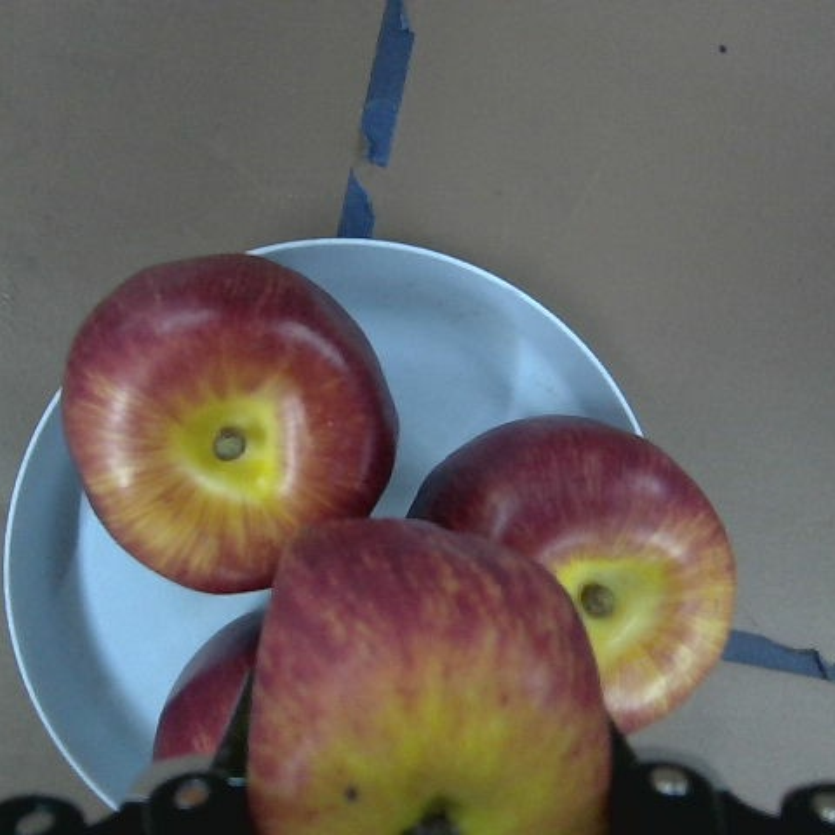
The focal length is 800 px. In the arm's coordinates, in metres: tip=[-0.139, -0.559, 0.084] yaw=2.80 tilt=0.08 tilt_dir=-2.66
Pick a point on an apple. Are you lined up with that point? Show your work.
Apple: at (230, 418)
Where the gripper would land: (378, 603)
Error right in the picture ≈ -0.036 m
Error up in the picture ≈ 0.059 m
Picture right, in the arm's axes = (cos(yaw), sin(yaw)) = (cos(2.80), sin(2.80)) = (-0.942, 0.335)
Picture up, in the arm's axes = (-sin(yaw), cos(yaw)) = (-0.335, -0.942)
Move = error right · picture right + error up · picture up = -0.036 · (-0.942, 0.335) + 0.059 · (-0.335, -0.942) = (0.014, -0.068) m
New position = tip + move = (-0.139, -0.559) + (0.014, -0.068) = (-0.125, -0.627) m
Distance to move = √(0.014² + (-0.068)²) = 0.069 m
Lined up (within 0.02 m)? 0.069 ≥ 0.02, so no
